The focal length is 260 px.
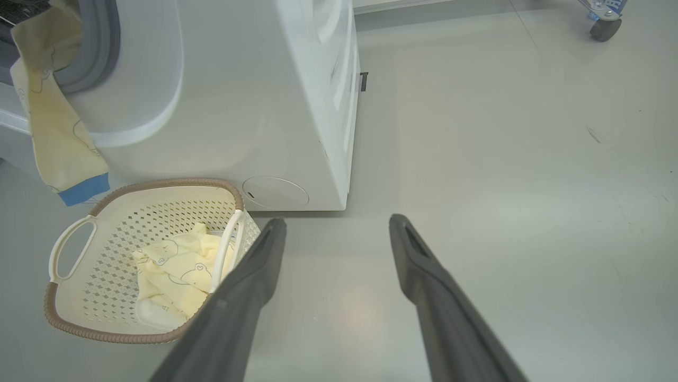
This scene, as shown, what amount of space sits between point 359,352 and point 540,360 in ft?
0.761

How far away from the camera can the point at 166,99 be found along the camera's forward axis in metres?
0.300

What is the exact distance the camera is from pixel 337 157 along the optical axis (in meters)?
0.394

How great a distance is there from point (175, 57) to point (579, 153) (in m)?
0.662

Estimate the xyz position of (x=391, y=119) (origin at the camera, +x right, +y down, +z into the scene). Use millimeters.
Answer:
(121, -160, 601)

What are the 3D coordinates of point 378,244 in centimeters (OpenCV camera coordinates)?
(6.7, 9.4, 44.6)

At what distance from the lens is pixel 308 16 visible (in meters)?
0.260

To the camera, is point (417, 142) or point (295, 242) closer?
point (295, 242)

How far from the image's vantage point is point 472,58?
2.198ft

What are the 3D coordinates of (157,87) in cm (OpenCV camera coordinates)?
(-20.8, -11.6, 29.1)

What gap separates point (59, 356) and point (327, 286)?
0.532 m

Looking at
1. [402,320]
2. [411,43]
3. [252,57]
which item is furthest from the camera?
[411,43]

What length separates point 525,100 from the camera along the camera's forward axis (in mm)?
570

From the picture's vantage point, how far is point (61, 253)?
36.4cm

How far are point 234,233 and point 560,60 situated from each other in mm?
835

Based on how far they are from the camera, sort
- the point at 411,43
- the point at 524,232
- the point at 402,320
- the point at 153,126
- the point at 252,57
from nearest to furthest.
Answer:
the point at 252,57, the point at 153,126, the point at 402,320, the point at 524,232, the point at 411,43

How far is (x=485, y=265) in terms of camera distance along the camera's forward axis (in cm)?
39.9

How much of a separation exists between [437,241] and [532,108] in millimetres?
385

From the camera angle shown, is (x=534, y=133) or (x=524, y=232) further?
(x=534, y=133)

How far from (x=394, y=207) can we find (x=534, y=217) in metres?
0.231

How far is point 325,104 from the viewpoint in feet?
1.074

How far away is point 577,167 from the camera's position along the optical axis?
1.531ft
